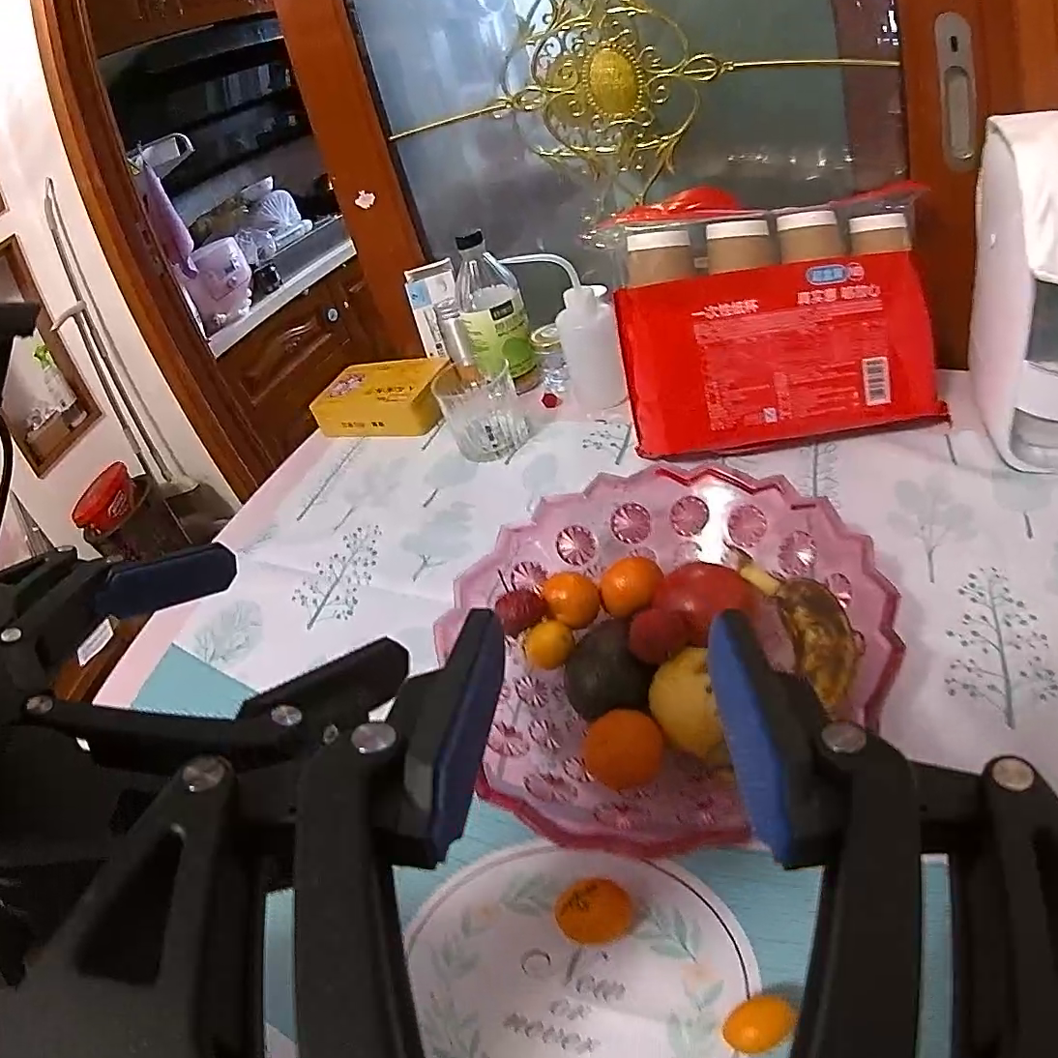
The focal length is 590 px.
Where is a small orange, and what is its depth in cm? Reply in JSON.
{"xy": [632, 578], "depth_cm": 38.3}
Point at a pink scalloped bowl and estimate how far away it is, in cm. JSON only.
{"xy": [708, 513], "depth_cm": 42.3}
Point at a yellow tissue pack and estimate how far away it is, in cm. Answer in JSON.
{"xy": [374, 399], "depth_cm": 67.7}
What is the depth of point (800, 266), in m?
0.45
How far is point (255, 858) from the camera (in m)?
0.06
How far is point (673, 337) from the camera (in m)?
0.48
